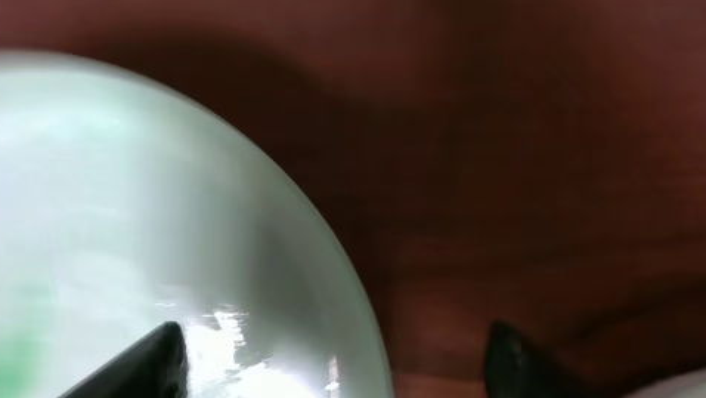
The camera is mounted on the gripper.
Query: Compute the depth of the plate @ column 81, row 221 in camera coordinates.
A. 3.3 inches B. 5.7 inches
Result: B. 5.7 inches
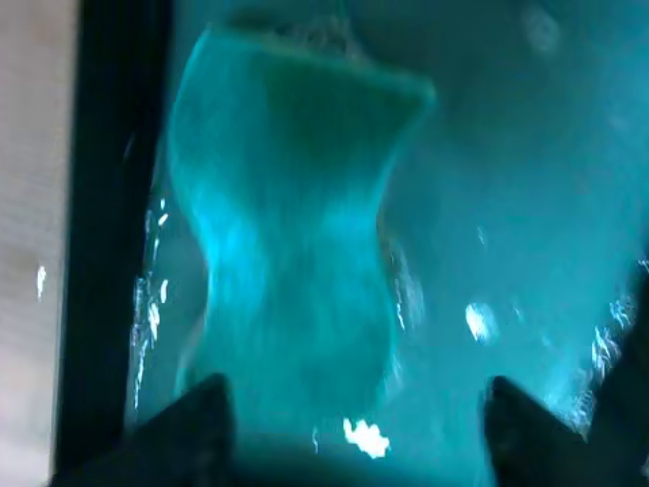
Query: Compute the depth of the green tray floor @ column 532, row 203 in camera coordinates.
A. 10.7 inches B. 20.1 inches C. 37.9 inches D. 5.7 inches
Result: D. 5.7 inches
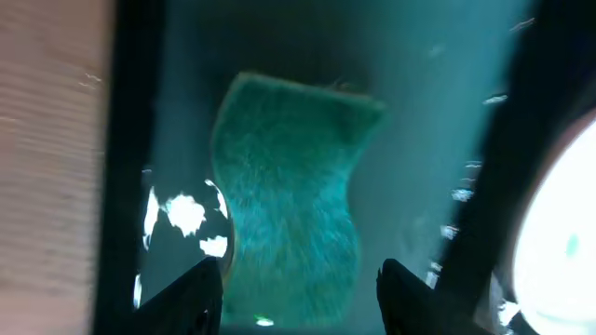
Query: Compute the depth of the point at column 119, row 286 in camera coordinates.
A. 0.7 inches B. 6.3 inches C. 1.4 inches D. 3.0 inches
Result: B. 6.3 inches
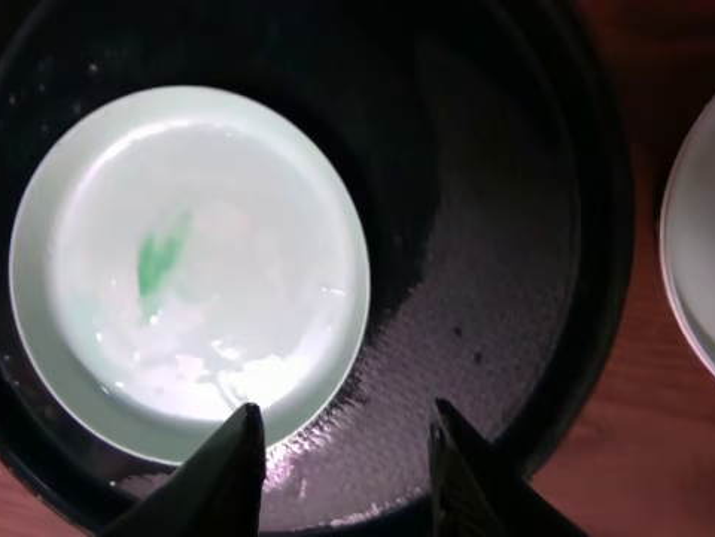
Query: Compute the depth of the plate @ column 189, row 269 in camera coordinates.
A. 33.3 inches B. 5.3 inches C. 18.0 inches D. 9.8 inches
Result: D. 9.8 inches
